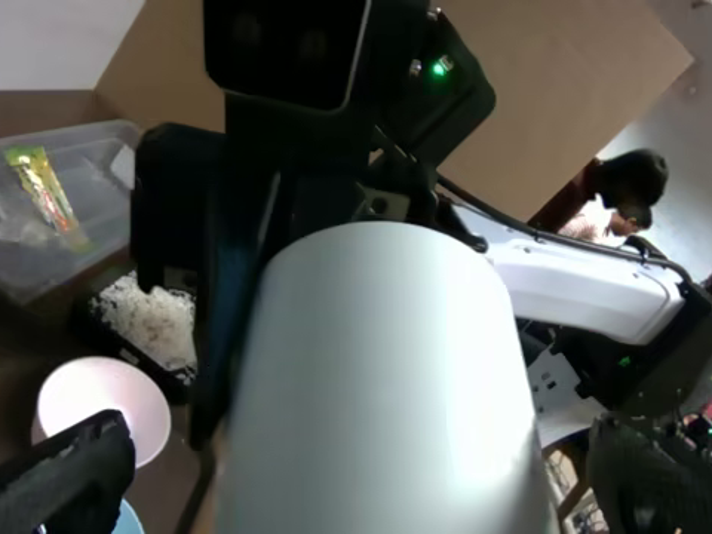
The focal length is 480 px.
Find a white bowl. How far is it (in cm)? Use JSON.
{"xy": [95, 384], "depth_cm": 47.6}
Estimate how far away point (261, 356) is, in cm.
10.1
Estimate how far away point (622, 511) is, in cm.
8.0
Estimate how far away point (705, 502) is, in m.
0.06
